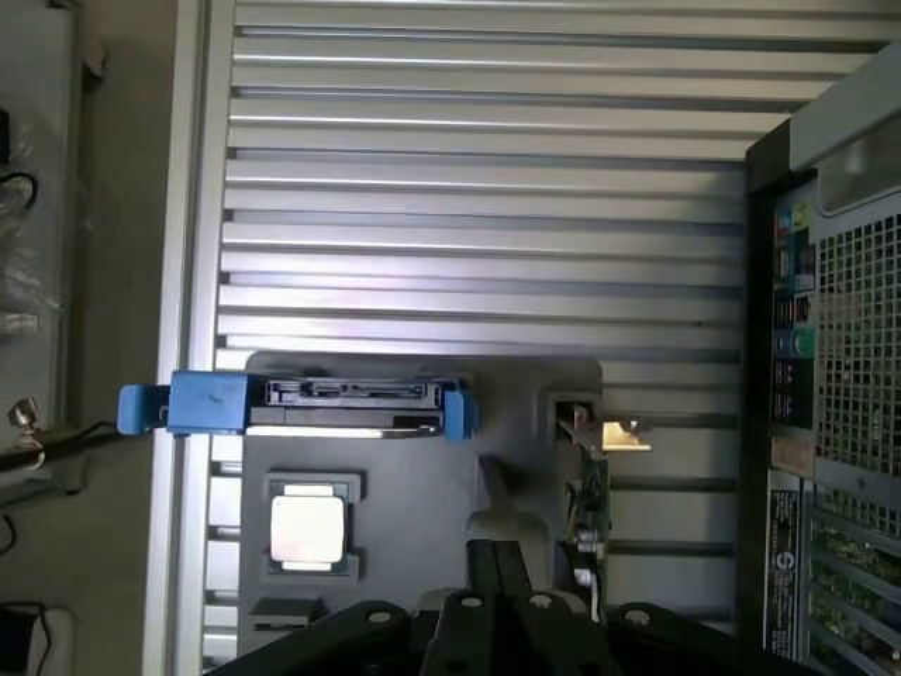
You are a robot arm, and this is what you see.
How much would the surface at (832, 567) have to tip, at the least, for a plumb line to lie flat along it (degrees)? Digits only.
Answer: 3
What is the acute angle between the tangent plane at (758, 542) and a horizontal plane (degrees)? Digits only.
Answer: 18
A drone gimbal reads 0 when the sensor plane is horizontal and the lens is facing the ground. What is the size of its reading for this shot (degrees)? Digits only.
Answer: 3
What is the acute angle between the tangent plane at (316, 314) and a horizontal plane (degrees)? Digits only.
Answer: 0
